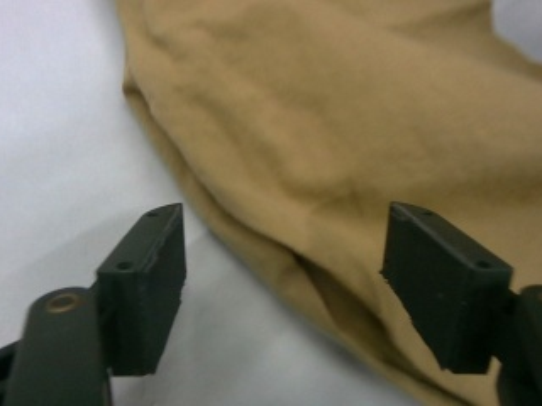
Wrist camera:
distance camera to the trousers at (373, 127) ... 13.5 cm.
distance camera to the spot at (324, 339) ... 11.1 cm.
the spot at (4, 60) depth ... 13.2 cm.
the spot at (324, 339) distance from the trousers at (373, 127) ... 7.5 cm.
distance camera to the spot at (454, 159) ... 13.5 cm.
depth offset the spot at (530, 48) relative to the spot at (26, 274) ... 9.3 cm.
distance the spot at (356, 183) to the spot at (530, 48) ... 15.0 cm.
